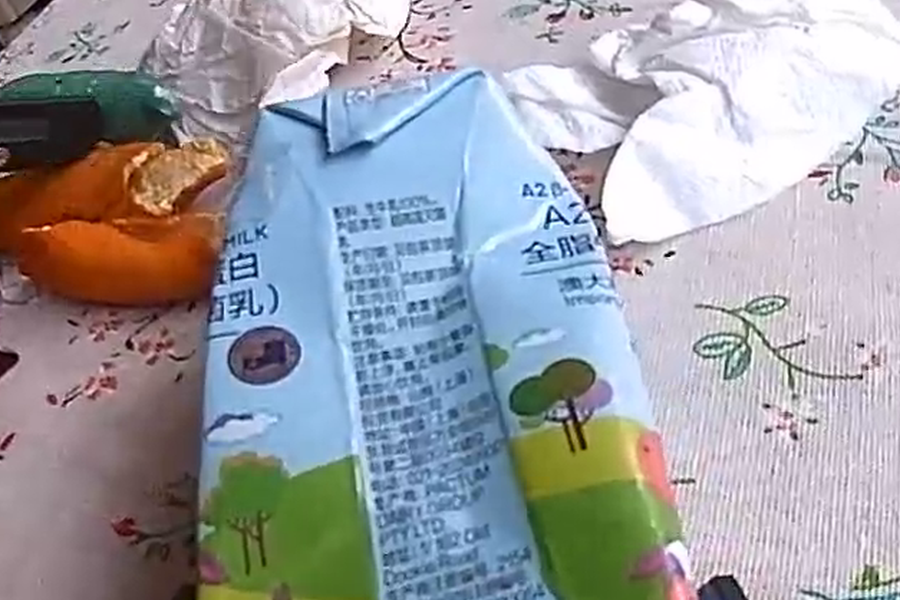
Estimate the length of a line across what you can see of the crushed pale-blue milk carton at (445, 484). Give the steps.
Physical size ≈ 5.8 cm
Edge pixels: (197, 522), (662, 451)
Size in pixels = √((662 − 197)² + (522 − 451)²) = 470 px
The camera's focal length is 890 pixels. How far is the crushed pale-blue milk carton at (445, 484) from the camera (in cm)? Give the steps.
Distance = focal length × physical size / size in pixels = 890 × 5.8 / 470 = 11.0 cm
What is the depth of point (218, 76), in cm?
23.6
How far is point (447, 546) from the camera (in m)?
0.100
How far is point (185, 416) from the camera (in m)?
0.179
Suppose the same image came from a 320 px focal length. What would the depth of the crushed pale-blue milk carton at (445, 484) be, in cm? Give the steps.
Distance = focal length × physical size / size in pixels = 320 × 5.8 / 470 = 3.9 cm
